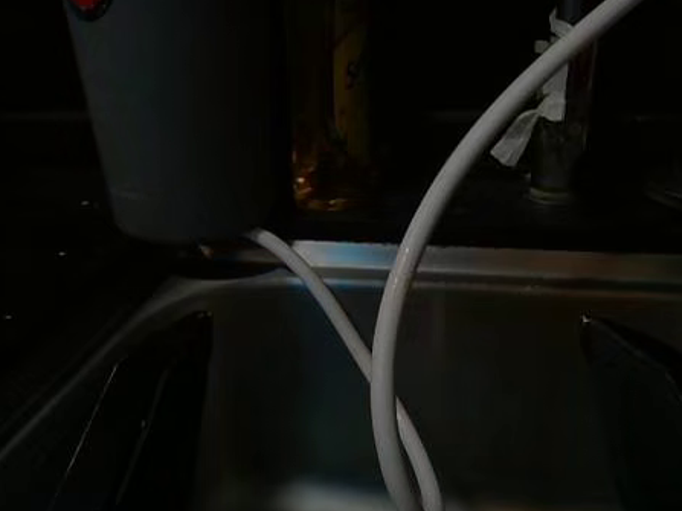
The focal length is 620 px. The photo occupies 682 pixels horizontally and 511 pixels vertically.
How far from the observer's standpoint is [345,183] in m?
0.44

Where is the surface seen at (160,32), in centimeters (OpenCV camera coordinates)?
(-10.0, -12.4, 33.8)

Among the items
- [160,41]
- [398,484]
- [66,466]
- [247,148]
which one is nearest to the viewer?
[66,466]

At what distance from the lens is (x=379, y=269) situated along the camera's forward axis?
40.5 centimetres

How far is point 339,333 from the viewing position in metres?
0.41

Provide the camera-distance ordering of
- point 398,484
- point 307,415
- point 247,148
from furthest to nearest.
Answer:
point 307,415
point 247,148
point 398,484

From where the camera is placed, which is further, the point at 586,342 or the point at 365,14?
the point at 365,14

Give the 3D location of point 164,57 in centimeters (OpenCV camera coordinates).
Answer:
(-10.0, -11.2, 34.5)

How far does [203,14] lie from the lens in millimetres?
340

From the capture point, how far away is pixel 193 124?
14.41 inches

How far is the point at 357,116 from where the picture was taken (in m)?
0.42

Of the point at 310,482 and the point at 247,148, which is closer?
the point at 247,148

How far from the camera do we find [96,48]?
350 millimetres

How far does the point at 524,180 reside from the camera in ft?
1.48

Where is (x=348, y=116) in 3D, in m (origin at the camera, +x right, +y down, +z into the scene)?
(0.005, -0.095, 0.419)

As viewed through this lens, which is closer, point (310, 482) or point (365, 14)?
point (365, 14)

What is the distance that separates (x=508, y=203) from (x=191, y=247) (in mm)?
221

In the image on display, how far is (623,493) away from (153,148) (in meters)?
0.34

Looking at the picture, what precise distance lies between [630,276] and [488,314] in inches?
3.54

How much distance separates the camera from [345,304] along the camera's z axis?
1.344 feet

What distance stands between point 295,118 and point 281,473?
0.851 ft

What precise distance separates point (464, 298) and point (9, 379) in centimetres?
25.7
